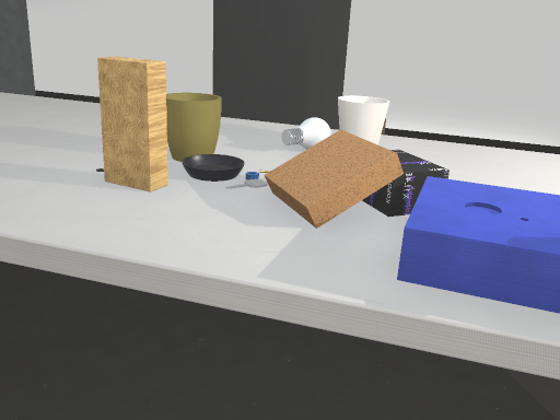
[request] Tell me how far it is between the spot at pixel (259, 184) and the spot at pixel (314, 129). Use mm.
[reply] 208
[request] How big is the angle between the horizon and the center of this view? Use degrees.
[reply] 20
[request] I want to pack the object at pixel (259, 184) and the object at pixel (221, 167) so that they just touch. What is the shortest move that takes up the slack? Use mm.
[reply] 17
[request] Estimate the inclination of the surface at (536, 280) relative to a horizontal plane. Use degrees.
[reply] 90
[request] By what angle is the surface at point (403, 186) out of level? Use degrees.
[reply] 90
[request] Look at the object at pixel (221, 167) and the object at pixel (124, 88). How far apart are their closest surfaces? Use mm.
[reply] 36
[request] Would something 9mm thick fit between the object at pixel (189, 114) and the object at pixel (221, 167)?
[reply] Yep
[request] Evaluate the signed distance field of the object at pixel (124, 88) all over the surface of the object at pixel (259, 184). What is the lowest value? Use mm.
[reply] 72
